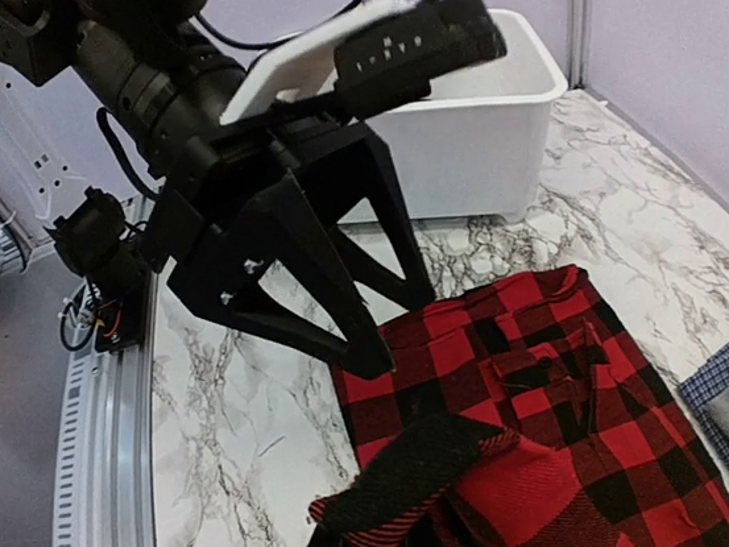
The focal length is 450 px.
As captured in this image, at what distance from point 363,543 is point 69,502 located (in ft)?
1.451

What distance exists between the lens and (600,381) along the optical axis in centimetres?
33.4

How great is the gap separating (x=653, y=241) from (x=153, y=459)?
0.563 metres

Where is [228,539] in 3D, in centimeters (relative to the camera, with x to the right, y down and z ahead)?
(-10.9, 21.4, 31.2)

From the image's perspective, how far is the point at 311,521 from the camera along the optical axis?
1.035 ft

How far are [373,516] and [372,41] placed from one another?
0.402 ft

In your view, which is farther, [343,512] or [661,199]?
[661,199]

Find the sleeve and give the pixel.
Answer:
(405, 480)

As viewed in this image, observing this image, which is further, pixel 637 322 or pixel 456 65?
pixel 637 322

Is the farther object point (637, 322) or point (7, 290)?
point (7, 290)

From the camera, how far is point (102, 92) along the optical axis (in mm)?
169

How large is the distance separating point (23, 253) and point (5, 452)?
387mm

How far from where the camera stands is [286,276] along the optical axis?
19.52 inches

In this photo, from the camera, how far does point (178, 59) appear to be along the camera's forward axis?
158mm

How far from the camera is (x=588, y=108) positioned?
62.6 centimetres

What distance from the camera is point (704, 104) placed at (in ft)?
1.476

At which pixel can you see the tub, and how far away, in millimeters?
[471,116], 368 millimeters

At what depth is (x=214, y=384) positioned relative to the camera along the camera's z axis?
41.6 cm

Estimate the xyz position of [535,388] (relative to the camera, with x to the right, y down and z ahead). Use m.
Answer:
(0.140, 0.092, 0.344)
